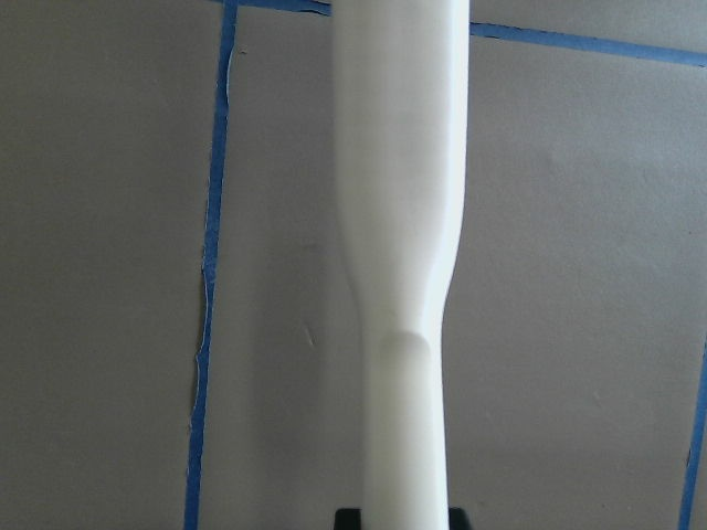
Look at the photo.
Question: Estimate the distance that separates pixel x=206, y=233 and pixel x=137, y=481. (in centimeters) Round it.
Answer: 19 centimetres

Question: Estimate the distance that separates pixel x=317, y=83 and pixel x=19, y=468. (in centimeters) Round it.
Answer: 36 centimetres

Question: Which would the camera see as farther away: pixel x=578, y=500 or pixel x=157, y=42?
Answer: Pixel x=578, y=500

Question: How much distance separates the camera from pixel x=19, y=468 (centimeters)? Round it.
Answer: 37 centimetres

Question: From where this photo was taken, how far away is pixel x=333, y=200 (centimeters)? Round it.
Answer: 38 centimetres

Question: From where this photo was taken, how far away is pixel x=206, y=233 (centimeters)? Round it.
Answer: 37 centimetres

Question: Checking: how far is pixel x=317, y=83 from my camera right now (centimeters)? Round it.
Answer: 37 centimetres

